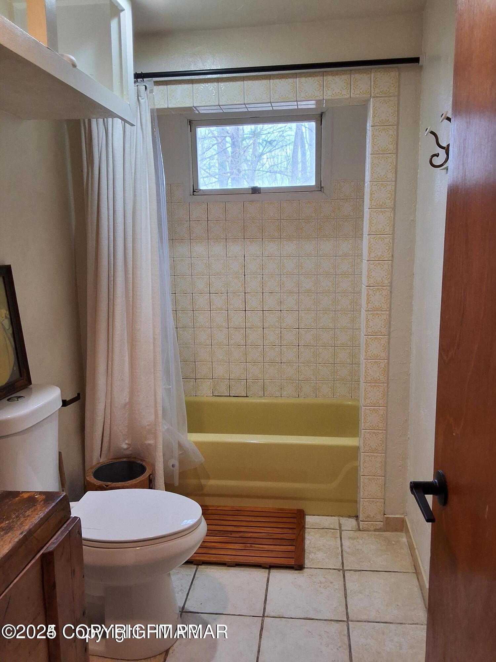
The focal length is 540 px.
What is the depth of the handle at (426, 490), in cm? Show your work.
Endpoints: (416, 481), (432, 523)
Physical span ≈ 7.7 cm
Span in the image = √((432 - 416)² + (523 - 481)²) = 45 px
Depth = focal length × physical span / span in the image = 540 × 7.7 / 45 = 92.4 cm
